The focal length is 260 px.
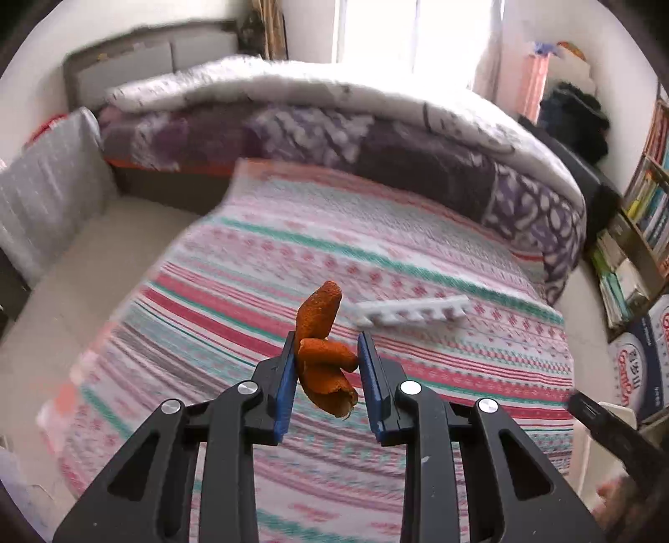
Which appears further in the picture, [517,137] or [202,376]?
[517,137]

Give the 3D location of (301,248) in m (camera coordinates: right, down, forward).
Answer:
(-0.036, -0.037, 0.332)

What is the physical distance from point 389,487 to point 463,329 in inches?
7.63

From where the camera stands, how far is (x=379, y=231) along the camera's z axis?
14.20 inches

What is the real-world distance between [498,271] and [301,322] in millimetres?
355

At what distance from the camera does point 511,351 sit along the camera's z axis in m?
0.25

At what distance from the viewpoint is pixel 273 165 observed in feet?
1.62

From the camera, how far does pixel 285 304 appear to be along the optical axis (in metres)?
0.28

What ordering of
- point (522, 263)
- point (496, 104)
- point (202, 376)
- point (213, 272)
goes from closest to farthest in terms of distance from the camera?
1. point (202, 376)
2. point (213, 272)
3. point (522, 263)
4. point (496, 104)

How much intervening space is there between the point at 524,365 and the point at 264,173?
0.55 metres

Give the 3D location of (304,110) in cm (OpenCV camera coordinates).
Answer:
(-5.8, -38.6, 50.5)

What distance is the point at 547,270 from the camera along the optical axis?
14.71 inches

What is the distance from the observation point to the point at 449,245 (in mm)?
358

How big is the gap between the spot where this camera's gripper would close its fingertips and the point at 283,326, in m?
0.15

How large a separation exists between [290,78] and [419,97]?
1.062 ft

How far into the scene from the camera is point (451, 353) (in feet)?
0.83

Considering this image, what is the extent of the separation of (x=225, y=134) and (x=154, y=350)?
0.51 meters

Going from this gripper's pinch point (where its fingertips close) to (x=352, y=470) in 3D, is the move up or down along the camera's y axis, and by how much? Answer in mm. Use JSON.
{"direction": "down", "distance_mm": 135}

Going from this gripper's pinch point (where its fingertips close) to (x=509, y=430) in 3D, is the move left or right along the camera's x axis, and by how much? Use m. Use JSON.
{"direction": "right", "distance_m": 0.052}

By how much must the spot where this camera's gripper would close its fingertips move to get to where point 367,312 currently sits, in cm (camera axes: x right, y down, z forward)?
(4.1, 0.3, 14.1)

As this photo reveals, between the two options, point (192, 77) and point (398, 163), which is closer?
point (398, 163)

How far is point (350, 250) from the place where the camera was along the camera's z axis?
0.33 metres

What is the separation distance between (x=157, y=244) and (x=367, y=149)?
2.388ft

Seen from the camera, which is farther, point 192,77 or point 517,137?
point 192,77

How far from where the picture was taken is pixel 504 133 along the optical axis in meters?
0.43

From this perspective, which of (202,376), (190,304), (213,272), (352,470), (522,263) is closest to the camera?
(352,470)

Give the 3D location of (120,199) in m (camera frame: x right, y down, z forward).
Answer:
(-1.009, -0.375, 0.898)
